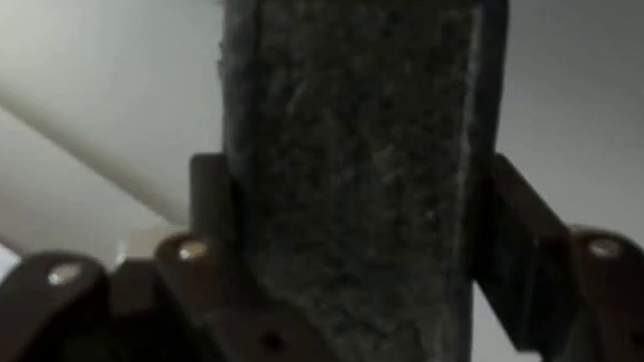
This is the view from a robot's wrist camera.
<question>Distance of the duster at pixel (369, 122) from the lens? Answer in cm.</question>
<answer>The duster at pixel (369, 122) sits 15 centimetres from the camera.</answer>
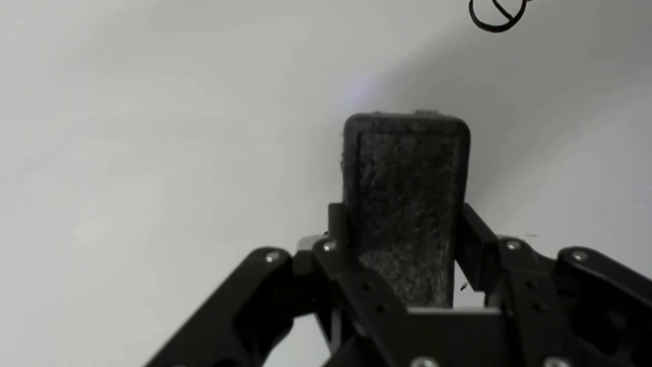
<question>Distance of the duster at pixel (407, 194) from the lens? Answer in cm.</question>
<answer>The duster at pixel (407, 194) sits 15 centimetres from the camera.</answer>
